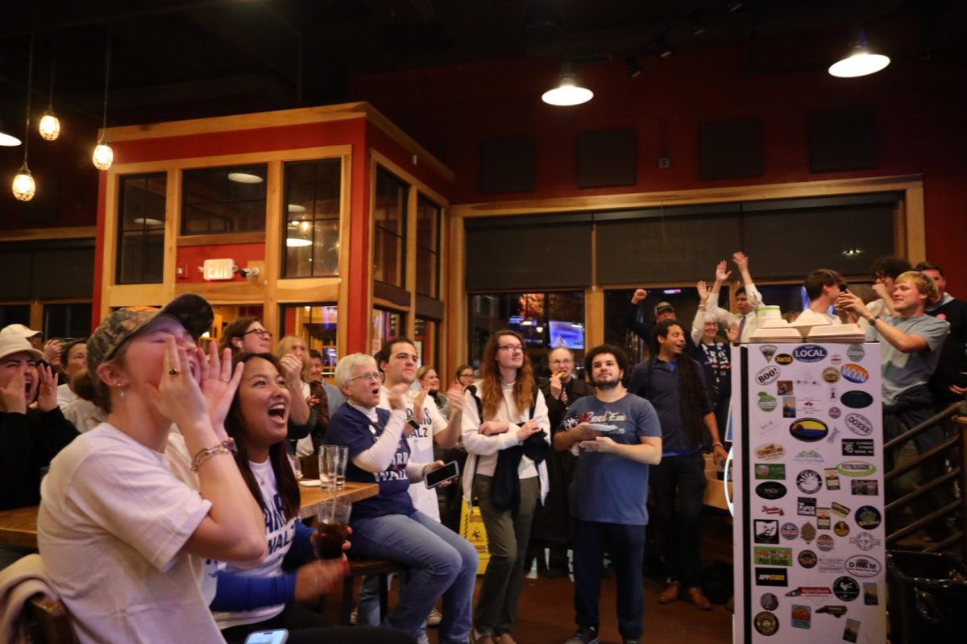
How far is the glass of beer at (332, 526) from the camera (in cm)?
201.4
